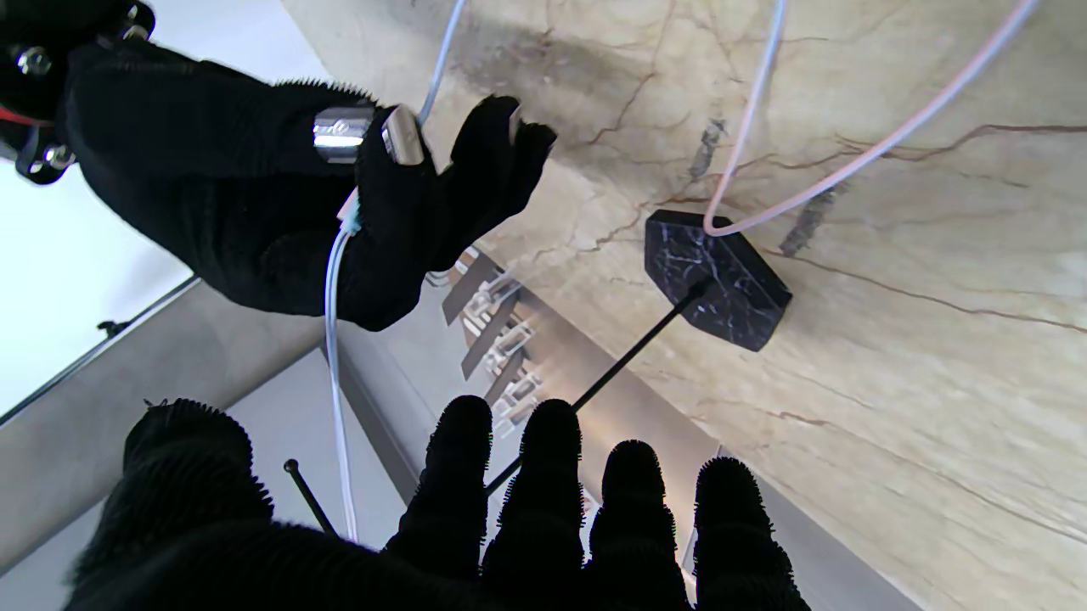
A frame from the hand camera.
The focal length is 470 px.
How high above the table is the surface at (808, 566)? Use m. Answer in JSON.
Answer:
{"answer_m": 0.032}
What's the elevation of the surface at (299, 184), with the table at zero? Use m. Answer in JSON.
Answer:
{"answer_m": 0.149}
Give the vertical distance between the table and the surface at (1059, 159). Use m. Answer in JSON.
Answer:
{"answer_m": 0.000}
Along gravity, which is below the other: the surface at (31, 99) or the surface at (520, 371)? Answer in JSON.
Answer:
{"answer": "surface at (520, 371)"}
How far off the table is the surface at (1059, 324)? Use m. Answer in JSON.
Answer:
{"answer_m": 0.000}
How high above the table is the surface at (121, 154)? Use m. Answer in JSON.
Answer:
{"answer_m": 0.179}
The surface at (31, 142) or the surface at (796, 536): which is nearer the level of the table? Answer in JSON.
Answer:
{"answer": "surface at (796, 536)"}
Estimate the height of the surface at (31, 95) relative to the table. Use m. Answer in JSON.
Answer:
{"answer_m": 0.196}
